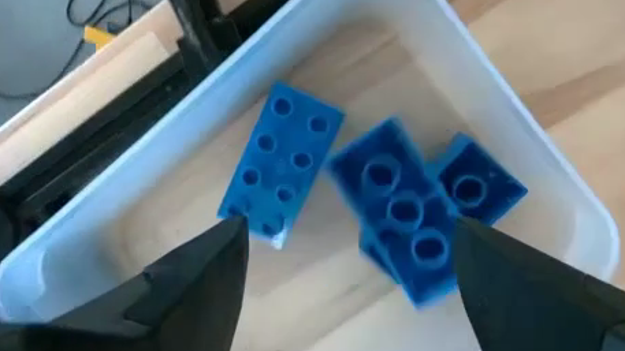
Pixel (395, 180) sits 166 millimetres from the camera.
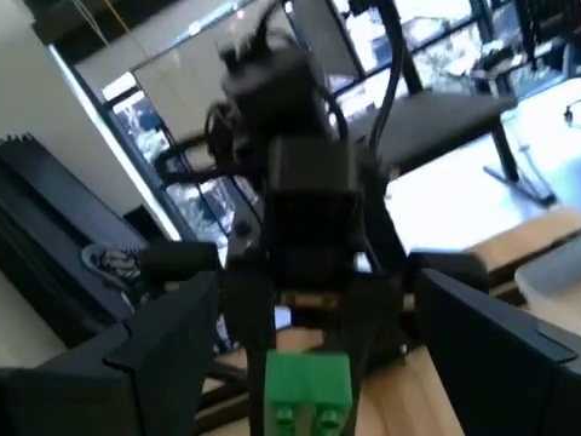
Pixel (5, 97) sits 2925 millimetres from the camera.
